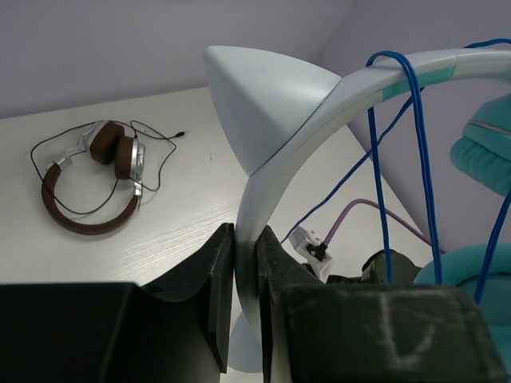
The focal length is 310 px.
- If a depth image from this camera shows near things brighter, would the brown headphones appear brighter than the pointed white ear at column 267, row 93?
= no
- Suppose we store range-from-camera for the pointed white ear and the brown headphones. Which gets the maximum of the two ranges, the pointed white ear or the brown headphones?
= the brown headphones
- Would shifting the pointed white ear to the left, in the camera's view, reduce its clearance from the brown headphones?
= yes
- If this photo were rotated 360 degrees, which side would the brown headphones be on, left or right?
= left
